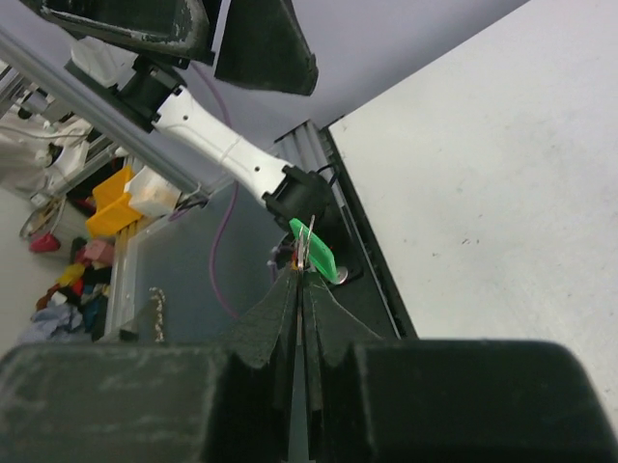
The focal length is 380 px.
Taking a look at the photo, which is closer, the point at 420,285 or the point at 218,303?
the point at 420,285

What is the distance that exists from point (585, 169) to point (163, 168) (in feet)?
2.321

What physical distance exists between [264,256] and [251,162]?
0.724 feet

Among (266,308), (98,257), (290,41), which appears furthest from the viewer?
(98,257)

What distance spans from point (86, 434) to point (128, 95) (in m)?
0.541

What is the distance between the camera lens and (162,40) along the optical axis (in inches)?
5.19

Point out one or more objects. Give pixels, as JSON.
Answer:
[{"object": "thin metal ring", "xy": [301, 255]}]

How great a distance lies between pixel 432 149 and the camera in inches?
24.15

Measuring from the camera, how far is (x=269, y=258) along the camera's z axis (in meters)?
0.676

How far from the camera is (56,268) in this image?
2532 millimetres

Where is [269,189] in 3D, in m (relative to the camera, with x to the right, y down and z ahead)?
(-0.050, -0.055, 0.513)

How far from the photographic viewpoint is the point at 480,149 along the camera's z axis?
56.5 cm

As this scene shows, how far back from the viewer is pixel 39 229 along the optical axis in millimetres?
2464

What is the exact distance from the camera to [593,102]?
1.674 ft

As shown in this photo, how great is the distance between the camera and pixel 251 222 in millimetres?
749

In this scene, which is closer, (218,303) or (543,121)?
(543,121)

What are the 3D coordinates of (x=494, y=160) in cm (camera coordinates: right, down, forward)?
(27.1, -10.1, 54.5)

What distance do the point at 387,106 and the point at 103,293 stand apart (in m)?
2.173
